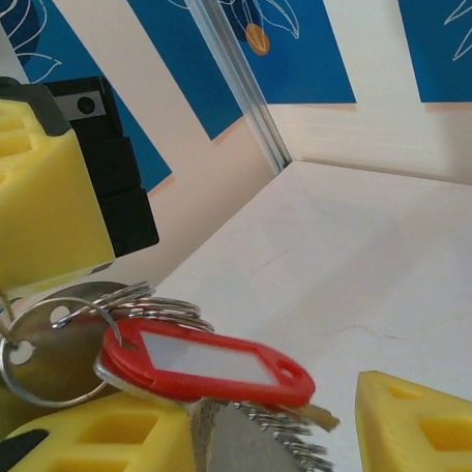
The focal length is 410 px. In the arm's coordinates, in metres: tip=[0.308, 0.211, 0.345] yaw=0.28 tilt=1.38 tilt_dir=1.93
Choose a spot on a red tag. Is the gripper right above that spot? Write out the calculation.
Red tag: at (184, 364)
Where the gripper would land: (286, 388)
Error right in the picture: about -0.010 m
Error up in the picture: about -0.007 m (measured parallel to the ground, though from here the point appears above the landing spot)
Picture right, in the arm's axes = (cos(yaw), sin(yaw)) = (cos(0.28), sin(0.28)) = (0.961, 0.276)
Picture up, in the arm's axes = (-sin(yaw), cos(yaw)) = (-0.276, 0.961)
Move = error right * picture right + error up * picture up = -0.010 * (0.961, 0.276) + (-0.007) * (-0.276, 0.961) = (-0.008, -0.009) m
New position = tip + move = (0.308, 0.211) + (-0.008, -0.009) = (0.300, 0.202) m
Length of the move = sqrt((-0.008)^2 + (-0.009)^2) = 0.012 m
Lined up (within 0.02 m)? 0.012 < 0.02, so yes
